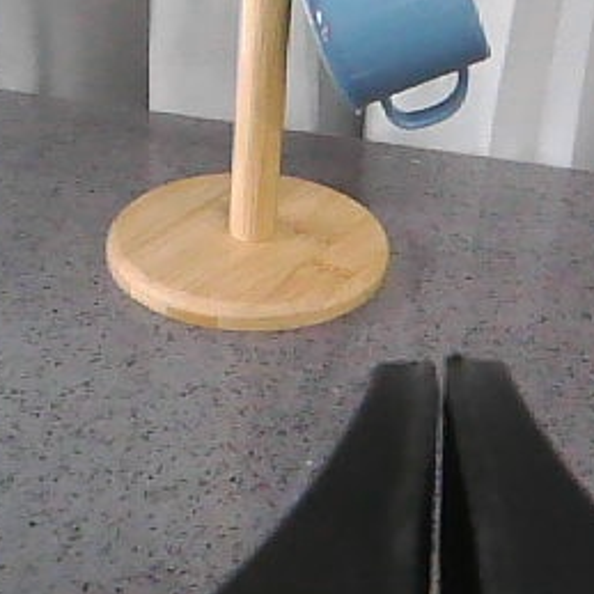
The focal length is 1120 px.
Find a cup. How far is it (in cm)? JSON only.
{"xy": [388, 1], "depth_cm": 46.5}
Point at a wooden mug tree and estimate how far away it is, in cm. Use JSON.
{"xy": [251, 248], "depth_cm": 52.5}
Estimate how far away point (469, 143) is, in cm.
68.0
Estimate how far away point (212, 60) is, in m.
0.702
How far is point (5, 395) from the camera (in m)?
0.430
